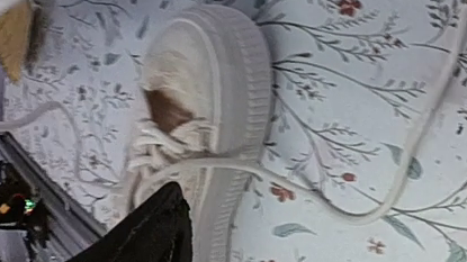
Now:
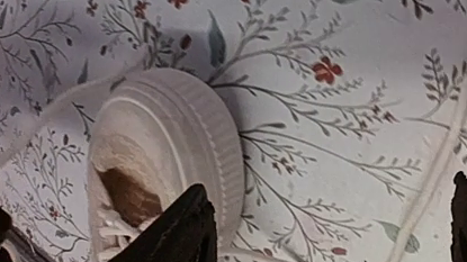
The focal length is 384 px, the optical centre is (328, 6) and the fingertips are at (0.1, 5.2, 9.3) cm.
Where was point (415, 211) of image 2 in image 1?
[418, 134]
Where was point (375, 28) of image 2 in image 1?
out of view
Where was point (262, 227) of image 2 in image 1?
[282, 154]
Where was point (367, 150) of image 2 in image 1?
[379, 74]
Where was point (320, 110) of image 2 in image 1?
[341, 40]
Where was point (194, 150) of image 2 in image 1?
[231, 61]
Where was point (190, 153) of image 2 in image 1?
[227, 63]
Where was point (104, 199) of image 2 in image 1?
[145, 113]
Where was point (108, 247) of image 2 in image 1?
[139, 155]
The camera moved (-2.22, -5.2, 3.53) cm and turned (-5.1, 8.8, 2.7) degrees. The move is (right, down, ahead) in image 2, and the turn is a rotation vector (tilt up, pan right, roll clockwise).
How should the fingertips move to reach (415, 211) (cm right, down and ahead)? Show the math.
In image 1: (418, 134)
Lens distortion: too large to triangulate
Depth by eye ≈ 16.6 cm
Right of the camera ≈ 4.2 cm
Down from the camera ≈ 10.0 cm
From the fingertips = (right, down, depth) - fingertips = (4.2, 10.0, 16.6) - (0.1, 5.2, 9.3) = (4.1, 4.8, 7.3) cm
Is that point where the fingertips would close? no
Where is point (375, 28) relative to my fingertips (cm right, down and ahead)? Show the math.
In image 1: out of view, so can't triangulate
Depth by eye ≈ 18.1 cm
Right of the camera = (x - centre x) · depth / focal length = (375 - 328) · 18.1 / 384 = 2.2 cm
Down from the camera = (y - centre y) · depth / focal length = (28 - 6) · 18.1 / 384 = 1.0 cm
From the fingertips = (right, down, depth) - fingertips = (2.2, 1.0, 18.1) - (0.1, 5.2, 9.3) = (2.1, -4.2, 8.8) cm
Is that point where the fingertips would close? no
